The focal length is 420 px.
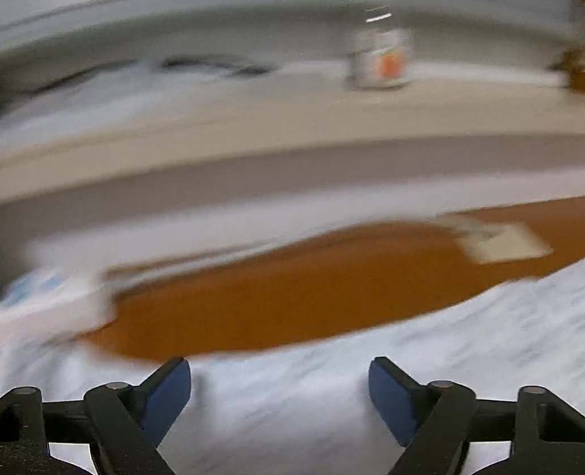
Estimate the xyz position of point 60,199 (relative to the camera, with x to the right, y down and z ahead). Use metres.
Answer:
(-0.169, -0.029, 0.276)

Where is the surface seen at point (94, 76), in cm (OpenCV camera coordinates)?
(-15.9, -13.3, 30.0)

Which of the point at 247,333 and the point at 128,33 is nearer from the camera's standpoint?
the point at 247,333

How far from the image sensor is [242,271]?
0.992 feet

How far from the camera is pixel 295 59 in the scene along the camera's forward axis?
36.0 centimetres

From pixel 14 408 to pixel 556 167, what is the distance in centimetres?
48.1

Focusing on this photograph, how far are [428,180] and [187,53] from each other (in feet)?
0.77

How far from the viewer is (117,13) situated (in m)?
0.28

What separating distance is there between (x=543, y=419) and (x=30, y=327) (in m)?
0.26

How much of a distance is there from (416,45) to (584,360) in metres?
0.34

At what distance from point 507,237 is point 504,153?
8.7 centimetres

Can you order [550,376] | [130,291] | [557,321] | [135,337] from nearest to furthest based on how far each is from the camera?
[550,376] < [557,321] < [135,337] < [130,291]

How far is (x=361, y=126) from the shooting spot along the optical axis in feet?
0.89

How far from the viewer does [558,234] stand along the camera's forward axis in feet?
1.10

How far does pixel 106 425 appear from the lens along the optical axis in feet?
0.25

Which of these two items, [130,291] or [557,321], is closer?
[557,321]

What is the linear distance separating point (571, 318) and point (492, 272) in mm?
85

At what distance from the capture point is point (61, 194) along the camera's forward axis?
0.27m

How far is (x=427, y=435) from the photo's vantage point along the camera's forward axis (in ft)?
0.24

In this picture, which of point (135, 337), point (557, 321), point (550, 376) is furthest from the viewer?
point (135, 337)

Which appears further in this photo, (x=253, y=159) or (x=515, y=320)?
(x=253, y=159)

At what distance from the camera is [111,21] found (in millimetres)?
282

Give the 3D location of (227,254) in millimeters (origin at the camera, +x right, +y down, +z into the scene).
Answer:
(-48, 13, 311)
